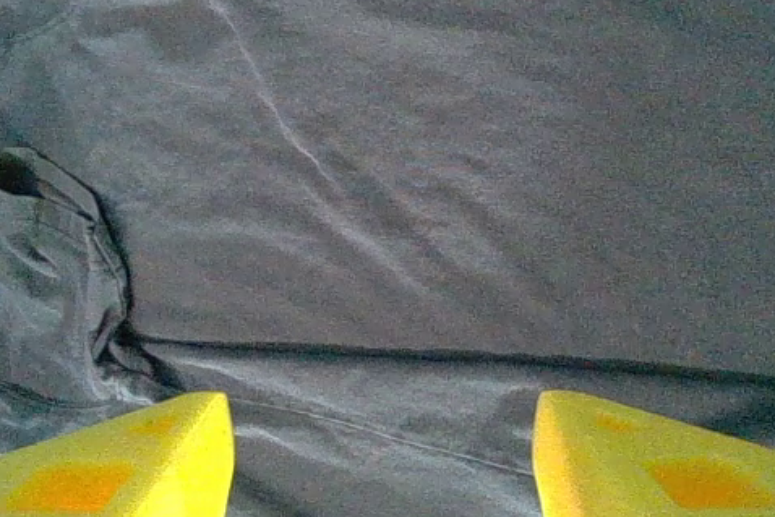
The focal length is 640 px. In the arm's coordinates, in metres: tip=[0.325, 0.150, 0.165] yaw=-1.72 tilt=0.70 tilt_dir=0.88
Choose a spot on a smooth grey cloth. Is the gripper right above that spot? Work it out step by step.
Smooth grey cloth: at (466, 115)
Going straight down, the gripper lands at: (644, 240)
Error right in the picture ≈ -0.068 m
Error up in the picture ≈ 0.042 m
Picture right, in the arm's axes = (cos(yaw), sin(yaw)) = (cos(-1.72), sin(-1.72)) = (-0.149, -0.989)
Picture up, in the arm's axes = (-sin(yaw), cos(yaw)) = (0.989, -0.149)
Move = error right * picture right + error up * picture up = -0.068 * (-0.149, -0.989) + 0.042 * (0.989, -0.149) = (0.052, 0.061) m
New position = tip + move = (0.325, 0.150) + (0.052, 0.061) = (0.377, 0.211) m
Length of the move = sqrt(0.052^2 + 0.061^2) = 0.080 m
Lined up (within 0.02 m)? 0.080 >= 0.02, so no
